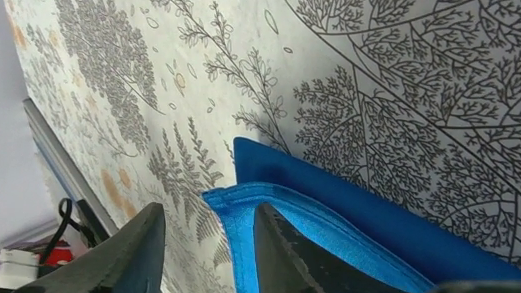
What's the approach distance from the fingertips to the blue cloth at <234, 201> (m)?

~0.014 m.

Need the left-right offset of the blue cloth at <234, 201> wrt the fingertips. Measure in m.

0.010 m right.

